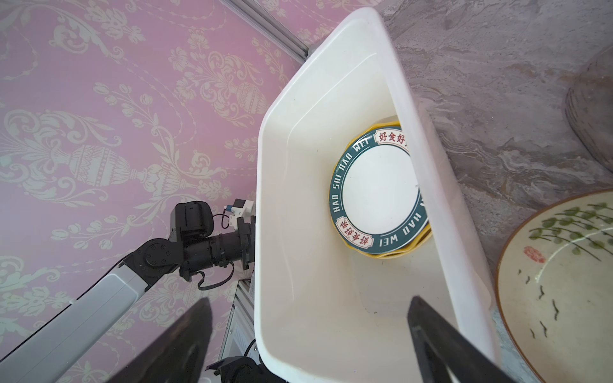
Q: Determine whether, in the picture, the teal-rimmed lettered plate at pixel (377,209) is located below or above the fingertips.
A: above
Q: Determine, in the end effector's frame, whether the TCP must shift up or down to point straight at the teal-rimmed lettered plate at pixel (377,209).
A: down
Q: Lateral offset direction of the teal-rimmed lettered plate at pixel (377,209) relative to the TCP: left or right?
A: right
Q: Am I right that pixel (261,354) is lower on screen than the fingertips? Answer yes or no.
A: yes
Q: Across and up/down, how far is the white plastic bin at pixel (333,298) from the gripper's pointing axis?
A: right 3.9 cm and down 19.6 cm
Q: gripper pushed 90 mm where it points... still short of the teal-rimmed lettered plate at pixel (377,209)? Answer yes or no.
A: yes
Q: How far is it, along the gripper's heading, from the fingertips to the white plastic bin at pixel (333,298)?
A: 15.4 cm
